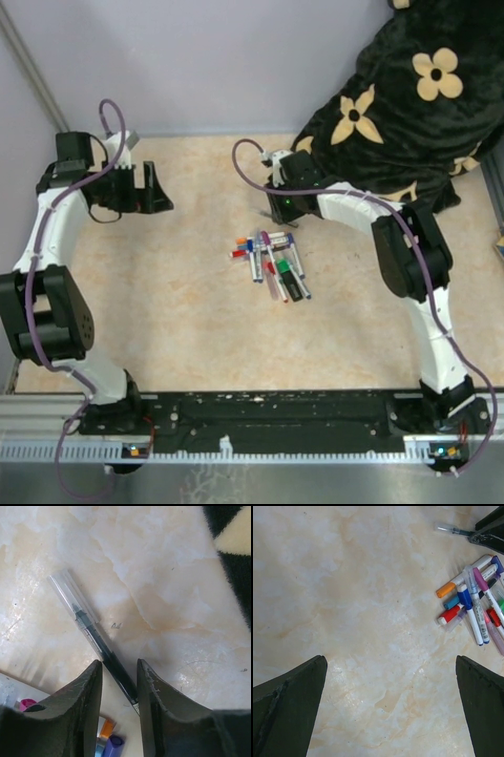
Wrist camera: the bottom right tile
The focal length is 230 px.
Q1. What's the along-axis gap between the gripper tips and the orange cap located at (445, 589)? Answer in centimeters. A rough figure will do.
A1. 19

Q2. I need to line up with the orange cap located at (445, 589). How far sideways? Answer in centimeters. A rough figure will do. Use signs: + is right.
A2. +8

